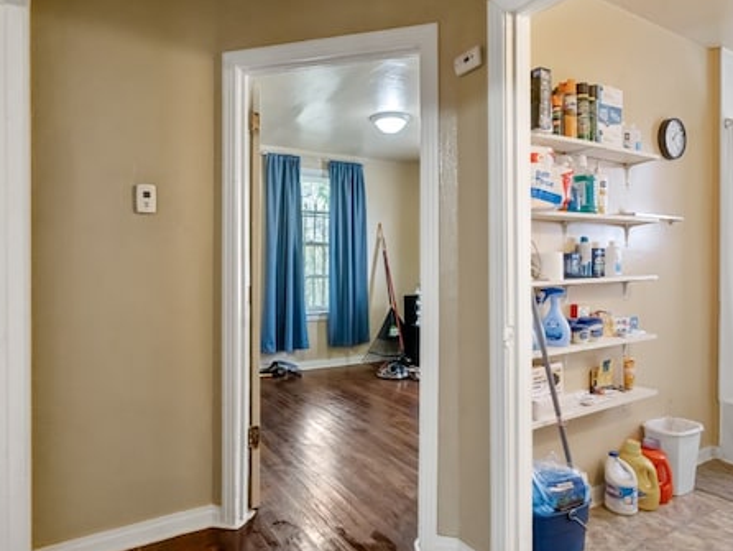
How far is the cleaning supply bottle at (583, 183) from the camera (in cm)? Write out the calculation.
Opposite edges: (584, 154), (581, 212)
Physical size ≈ 26.0 cm
Size in the image = √((584 − 581)² + (212 − 154)²) = 58 px
Focal length ≈ 490 px
Distance from the camera = focal length × physical size ÷ size in the image = 490 × 26.0 ÷ 58 = 219.7 cm
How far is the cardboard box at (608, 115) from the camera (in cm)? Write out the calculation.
Opposite edges: (610, 86), (609, 145)
Physical size ≈ 27.8 cm
Size in the image = √((610 − 609)² + (145 − 86)²) = 59 px
Distance from the camera = focal length × physical size ÷ size in the image = 490 × 27.8 ÷ 59 = 230.9 cm
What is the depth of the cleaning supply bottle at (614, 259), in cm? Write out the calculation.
Opposite edges: (613, 240), (613, 277)
Physical size ≈ 17.5 cm
Size in the image = 277 − 240 = 37 px
Distance from the camera = focal length × physical size ÷ size in the image = 490 × 17.5 ÷ 37 = 231.8 cm
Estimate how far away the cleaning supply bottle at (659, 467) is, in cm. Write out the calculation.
Opposite edges: (642, 441), (664, 504)
Physical size ≈ 33.3 cm
Size in the image = √((664 − 642)² + (504 − 441)²) = 67 px
Distance from the camera = focal length × physical size ÷ size in the image = 490 × 33.3 ÷ 67 = 243.5 cm
